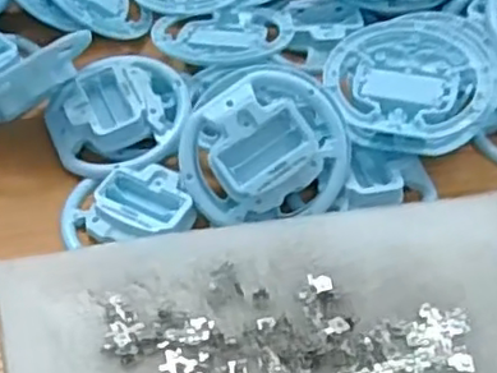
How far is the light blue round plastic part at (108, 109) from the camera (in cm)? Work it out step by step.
Edge pixels: (44, 110), (189, 110)
True size ~ 10.1 cm
Size in pixels = 189 - 44 = 145 px
Focal length ~ 780 px
Depth = focal length * true size / size in pixels = 780 * 10.1 / 145 = 54.3 cm
